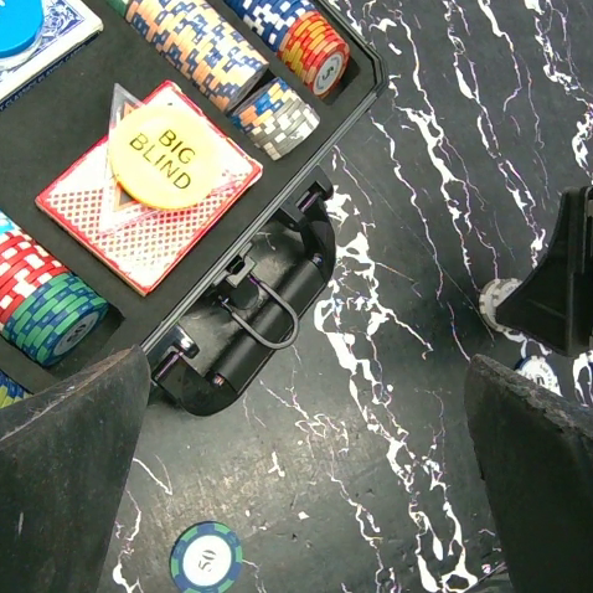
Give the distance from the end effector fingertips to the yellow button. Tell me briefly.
148 mm from the fingertips.
